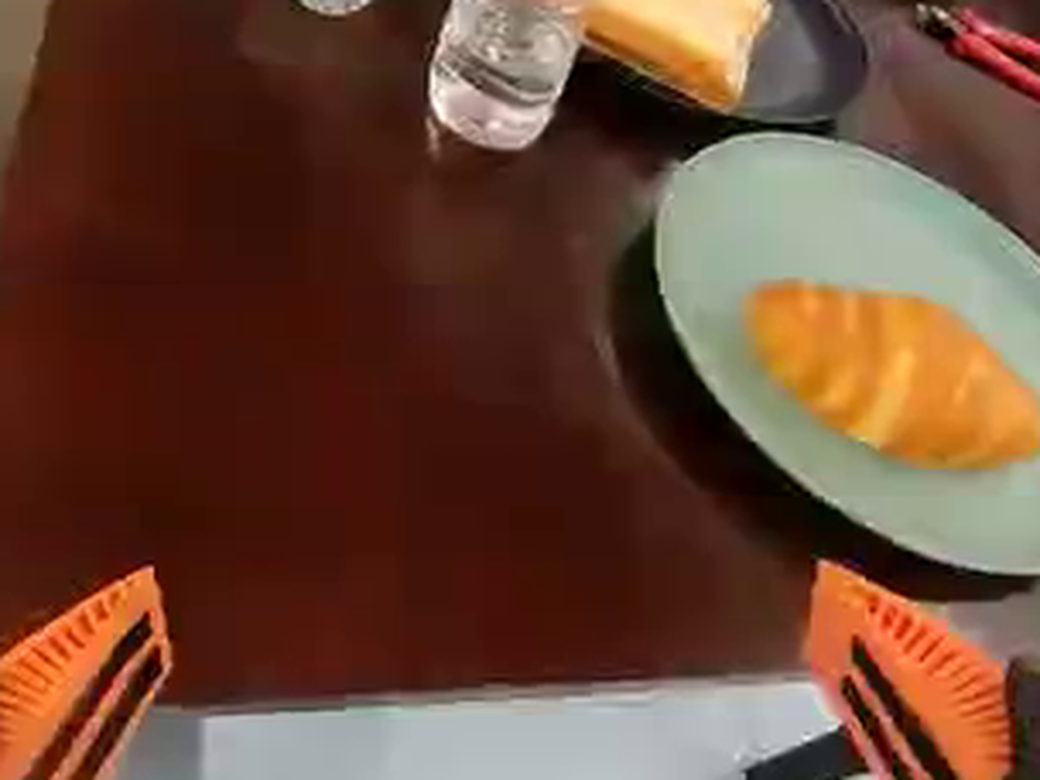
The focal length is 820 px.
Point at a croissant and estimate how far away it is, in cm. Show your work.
Location: (901, 374)
Endpoints: (872, 447), (922, 298)
Apparent size = √((922 − 872)² + (447 − 298)²) = 157 px
True size ≈ 6.9 cm
Depth = focal length × true size ÷ apparent size = 820 × 6.9 ÷ 157 = 36.0 cm
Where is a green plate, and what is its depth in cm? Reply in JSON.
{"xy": [802, 203], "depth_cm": 42.7}
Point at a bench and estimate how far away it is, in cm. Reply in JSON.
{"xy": [319, 354], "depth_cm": 30.3}
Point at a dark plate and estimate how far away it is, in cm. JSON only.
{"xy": [815, 66], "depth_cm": 52.2}
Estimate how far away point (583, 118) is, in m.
0.431
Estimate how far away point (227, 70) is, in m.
0.371
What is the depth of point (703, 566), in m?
0.300
